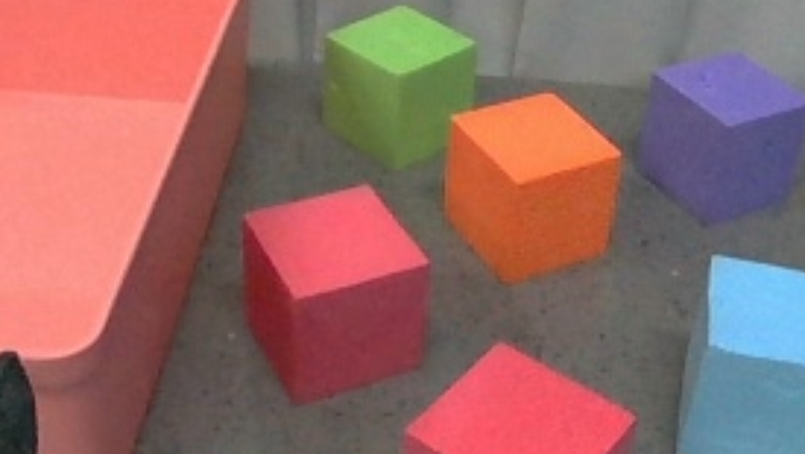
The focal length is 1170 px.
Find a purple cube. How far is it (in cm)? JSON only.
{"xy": [721, 133], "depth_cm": 58.5}
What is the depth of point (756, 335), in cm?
44.6
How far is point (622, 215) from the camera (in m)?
0.614
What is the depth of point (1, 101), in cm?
67.1
